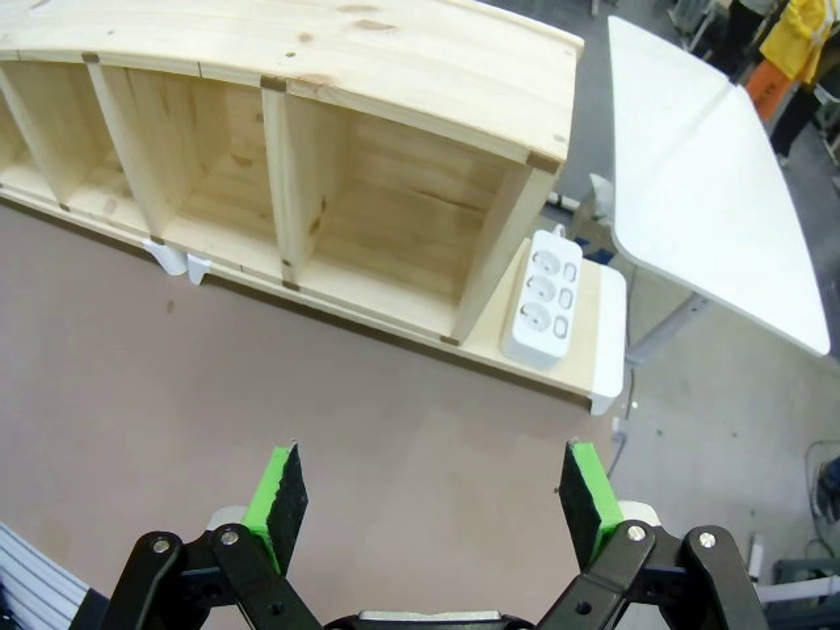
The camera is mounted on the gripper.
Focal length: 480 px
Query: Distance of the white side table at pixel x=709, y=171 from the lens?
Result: 96.7 cm
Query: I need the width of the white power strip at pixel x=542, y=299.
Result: 6.8 cm
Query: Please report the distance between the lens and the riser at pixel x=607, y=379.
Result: 54.9 cm
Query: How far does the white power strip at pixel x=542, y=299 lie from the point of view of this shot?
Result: 54.2 cm
